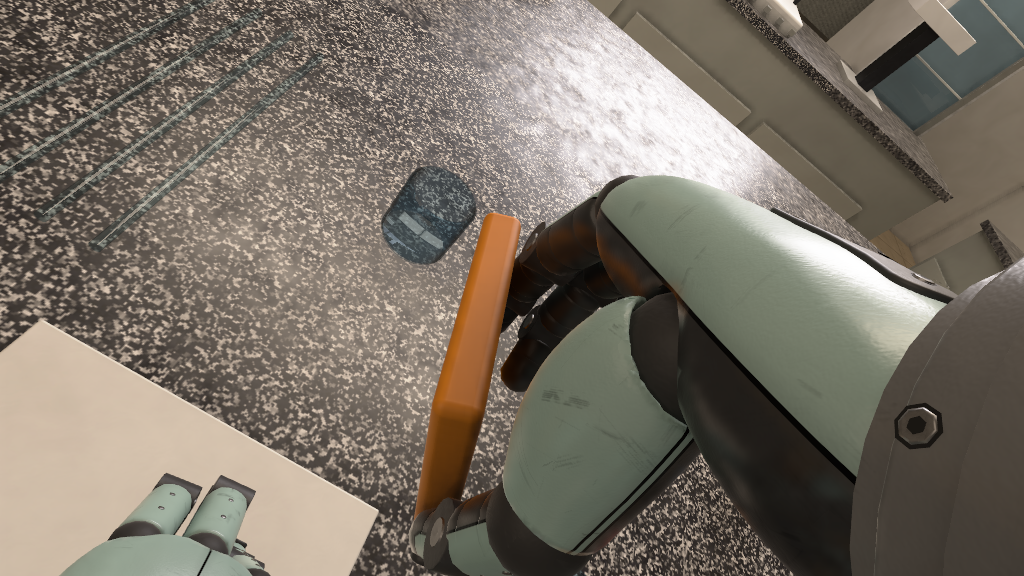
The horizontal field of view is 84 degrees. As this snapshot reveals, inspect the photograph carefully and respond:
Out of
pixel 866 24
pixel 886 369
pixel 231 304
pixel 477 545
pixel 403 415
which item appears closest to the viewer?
pixel 886 369

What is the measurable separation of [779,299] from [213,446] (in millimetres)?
543

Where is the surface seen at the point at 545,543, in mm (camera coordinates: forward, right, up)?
(103, 6, -46)

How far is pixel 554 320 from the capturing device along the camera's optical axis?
0.198 metres

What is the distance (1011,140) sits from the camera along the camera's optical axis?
15.077 feet

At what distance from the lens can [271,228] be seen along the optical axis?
657 millimetres

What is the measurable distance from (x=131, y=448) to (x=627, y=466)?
1.689 ft

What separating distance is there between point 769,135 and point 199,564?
11.653 feet

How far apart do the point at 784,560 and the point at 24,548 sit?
1.736ft

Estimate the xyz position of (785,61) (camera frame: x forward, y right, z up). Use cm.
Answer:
(296.8, 143.1, 118.5)

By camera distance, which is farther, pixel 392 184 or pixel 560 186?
pixel 560 186

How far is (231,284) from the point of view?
1.954 feet

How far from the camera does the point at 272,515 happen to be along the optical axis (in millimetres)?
501

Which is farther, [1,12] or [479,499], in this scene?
[1,12]

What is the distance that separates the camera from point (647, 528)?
0.737m

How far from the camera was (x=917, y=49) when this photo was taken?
9.982ft

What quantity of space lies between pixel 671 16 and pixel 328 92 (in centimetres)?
264.1

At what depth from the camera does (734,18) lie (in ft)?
9.469

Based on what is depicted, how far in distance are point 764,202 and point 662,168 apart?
0.428 meters

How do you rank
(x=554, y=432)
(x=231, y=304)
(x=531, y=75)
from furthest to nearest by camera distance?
(x=531, y=75), (x=231, y=304), (x=554, y=432)

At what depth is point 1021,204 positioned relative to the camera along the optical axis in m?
4.734

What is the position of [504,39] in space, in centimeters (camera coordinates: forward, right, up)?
(121.2, -1.6, 53.1)

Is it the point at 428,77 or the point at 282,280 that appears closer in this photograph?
the point at 282,280
